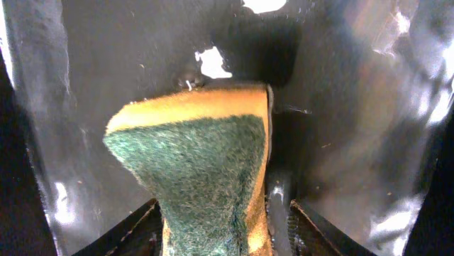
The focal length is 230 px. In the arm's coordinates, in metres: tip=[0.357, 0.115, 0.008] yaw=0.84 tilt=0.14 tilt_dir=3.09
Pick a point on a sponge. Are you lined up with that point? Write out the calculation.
Sponge: at (206, 177)
Going straight down, the gripper lands at: (224, 211)
Offset right in the image ≈ -0.004 m
Offset up in the image ≈ 0.023 m
Image right, in the arm's axes = (cos(yaw), sin(yaw)) = (cos(0.84), sin(0.84)) = (0.667, 0.745)
Image up, in the arm's axes = (-sin(yaw), cos(yaw)) = (-0.745, 0.667)
Move = offset right * image right + offset up * image up = -0.004 * (0.667, 0.745) + 0.023 * (-0.745, 0.667) = (-0.020, 0.012) m
Goal = tip + move = (0.357, 0.115) + (-0.020, 0.012) = (0.337, 0.127) m
Length of the move = sqrt((-0.020)^2 + 0.012^2) = 0.023 m
Lined up (within 0.02 m)? 0.023 >= 0.02, so no
